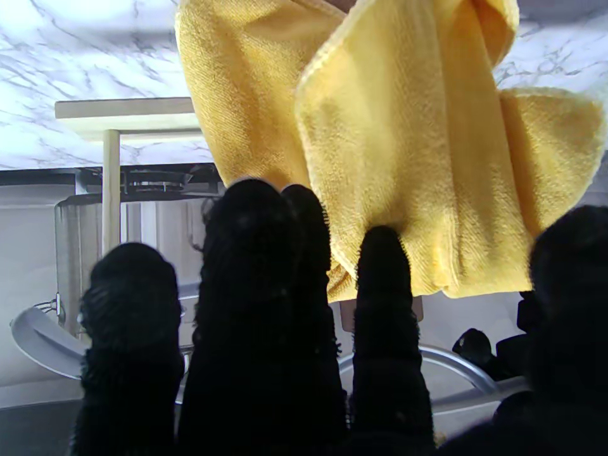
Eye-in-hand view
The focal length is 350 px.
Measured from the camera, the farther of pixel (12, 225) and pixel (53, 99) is pixel (12, 225).
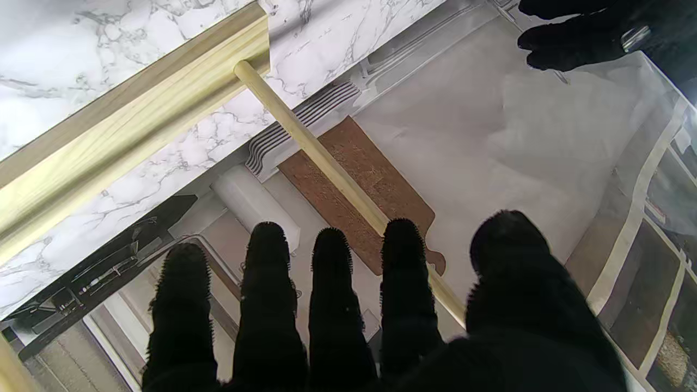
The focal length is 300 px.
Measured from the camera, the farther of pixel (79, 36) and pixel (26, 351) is pixel (26, 351).
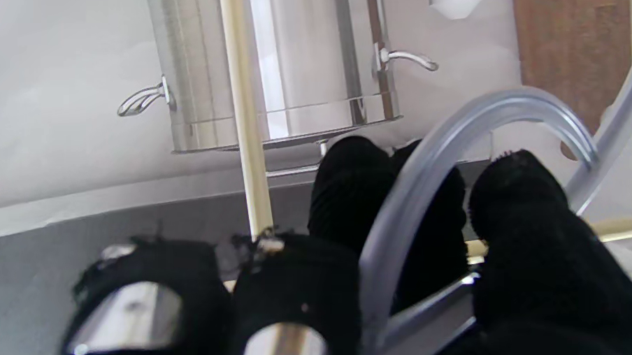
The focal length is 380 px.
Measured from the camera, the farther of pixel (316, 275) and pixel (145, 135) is pixel (145, 135).
